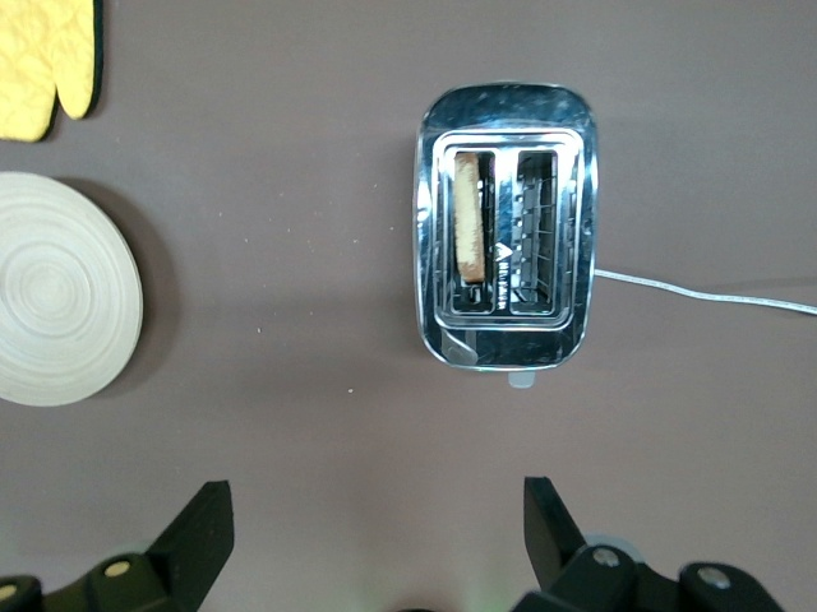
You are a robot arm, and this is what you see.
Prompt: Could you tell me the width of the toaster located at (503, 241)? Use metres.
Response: ~0.154 metres

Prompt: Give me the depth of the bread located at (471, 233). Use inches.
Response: ~15.7 inches

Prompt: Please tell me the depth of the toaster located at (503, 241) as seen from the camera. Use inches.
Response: ~16.8 inches

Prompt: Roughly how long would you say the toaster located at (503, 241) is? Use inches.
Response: ~9.6 inches

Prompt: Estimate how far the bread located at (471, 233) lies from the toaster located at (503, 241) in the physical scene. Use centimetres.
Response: ~4.2 centimetres

